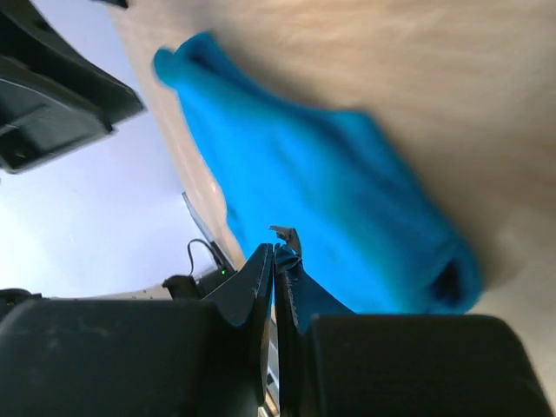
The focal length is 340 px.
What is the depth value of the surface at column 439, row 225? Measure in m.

~0.117 metres

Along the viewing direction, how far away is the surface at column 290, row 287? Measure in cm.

~9.4 centimetres

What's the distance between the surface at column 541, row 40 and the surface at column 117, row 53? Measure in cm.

~74.4 centimetres

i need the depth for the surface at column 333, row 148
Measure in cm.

~14.0 centimetres

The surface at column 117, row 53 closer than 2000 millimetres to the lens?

Yes

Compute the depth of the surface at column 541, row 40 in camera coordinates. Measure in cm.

~7.0 centimetres

